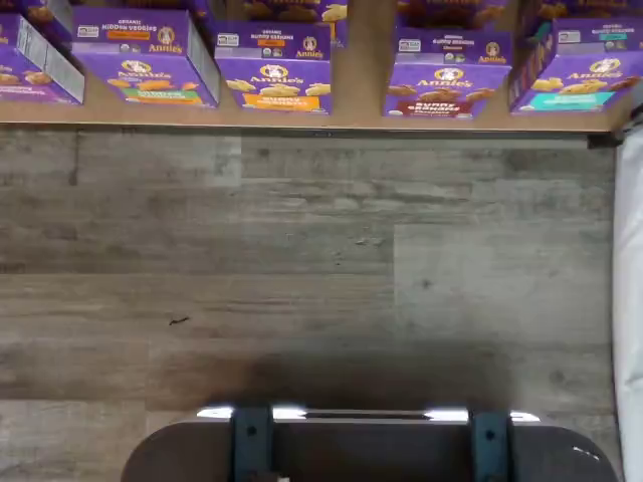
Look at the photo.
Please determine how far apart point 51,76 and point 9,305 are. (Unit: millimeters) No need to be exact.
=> In the real scene, point 51,76 and point 9,305 are separated by 373 mm, point to point.
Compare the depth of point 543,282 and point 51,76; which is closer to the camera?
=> In this photo, of point 543,282 and point 51,76, the one closer to the camera is point 51,76.
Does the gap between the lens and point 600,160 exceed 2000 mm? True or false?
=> False.
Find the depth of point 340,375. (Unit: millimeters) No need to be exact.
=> Seen from the camera, point 340,375 lies at a depth of 951 mm.
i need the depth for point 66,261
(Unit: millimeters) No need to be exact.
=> The depth of point 66,261 is 971 mm.
